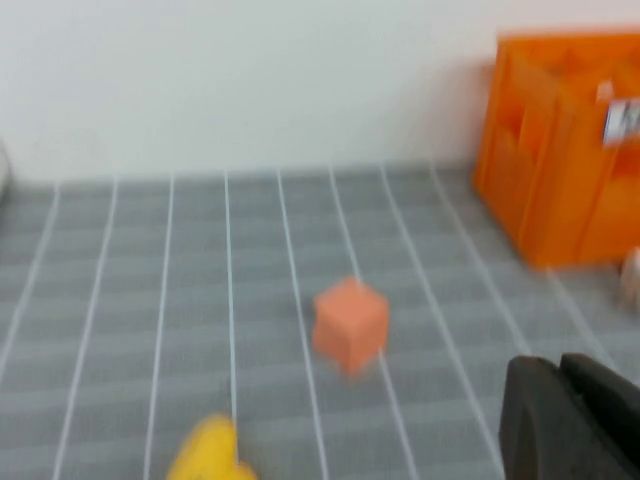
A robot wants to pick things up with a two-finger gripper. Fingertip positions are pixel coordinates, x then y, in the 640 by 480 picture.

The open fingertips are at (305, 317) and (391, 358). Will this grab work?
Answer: Yes

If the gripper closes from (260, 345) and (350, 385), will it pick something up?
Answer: No

